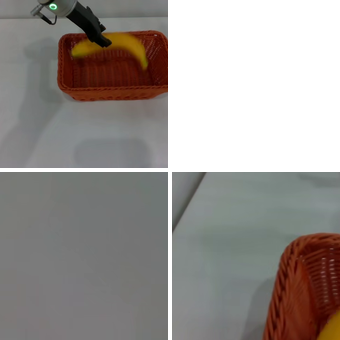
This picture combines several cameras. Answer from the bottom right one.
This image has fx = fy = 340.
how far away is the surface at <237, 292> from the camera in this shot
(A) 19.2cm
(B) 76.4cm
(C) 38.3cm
C

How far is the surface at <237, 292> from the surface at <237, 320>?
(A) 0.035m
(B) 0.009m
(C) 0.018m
A

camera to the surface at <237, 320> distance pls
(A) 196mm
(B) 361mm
B

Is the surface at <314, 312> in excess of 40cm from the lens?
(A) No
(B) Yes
A

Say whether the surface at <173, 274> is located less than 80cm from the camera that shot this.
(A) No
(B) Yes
B

